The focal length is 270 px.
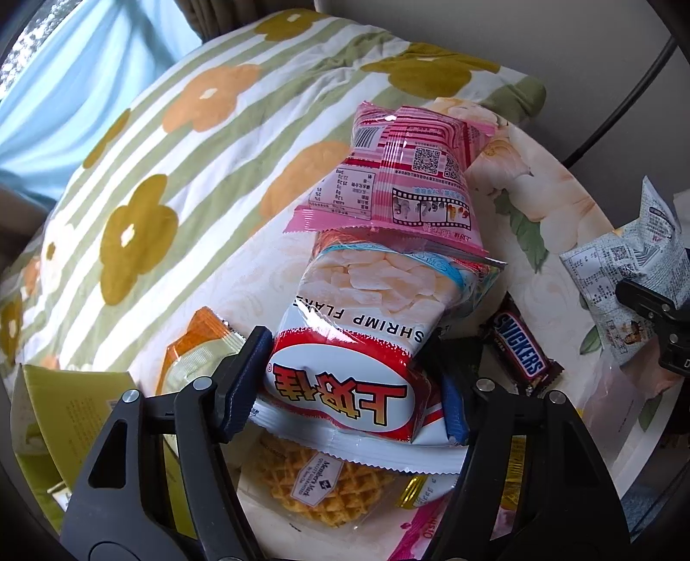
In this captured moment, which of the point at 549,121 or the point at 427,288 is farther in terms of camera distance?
the point at 549,121

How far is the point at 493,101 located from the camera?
337mm

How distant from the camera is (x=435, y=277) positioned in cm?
9.8

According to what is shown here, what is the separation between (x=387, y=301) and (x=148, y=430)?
0.300ft

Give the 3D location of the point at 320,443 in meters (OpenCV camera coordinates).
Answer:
(-0.009, 0.063, 0.079)

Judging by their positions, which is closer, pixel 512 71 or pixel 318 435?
pixel 318 435

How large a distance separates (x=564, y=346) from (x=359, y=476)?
16.8 centimetres

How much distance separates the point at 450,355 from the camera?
87 millimetres

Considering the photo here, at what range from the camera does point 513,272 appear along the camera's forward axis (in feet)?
0.532

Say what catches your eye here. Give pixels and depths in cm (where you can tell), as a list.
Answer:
- shrimp flake bag (367, 337): 7.8 cm
- pink snack bag (400, 181): 13.2 cm
- clear wrap (319, 487)
- big quilt (181, 143): 46.9 cm
- yellow-green box (64, 414)

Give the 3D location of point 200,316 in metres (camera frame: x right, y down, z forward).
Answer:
(-0.096, 0.034, 0.155)

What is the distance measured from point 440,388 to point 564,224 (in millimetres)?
192

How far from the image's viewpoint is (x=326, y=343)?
79 mm

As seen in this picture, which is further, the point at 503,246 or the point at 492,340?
the point at 503,246

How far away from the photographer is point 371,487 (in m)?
0.115

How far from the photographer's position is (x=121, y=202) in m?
0.444

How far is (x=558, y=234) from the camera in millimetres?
165
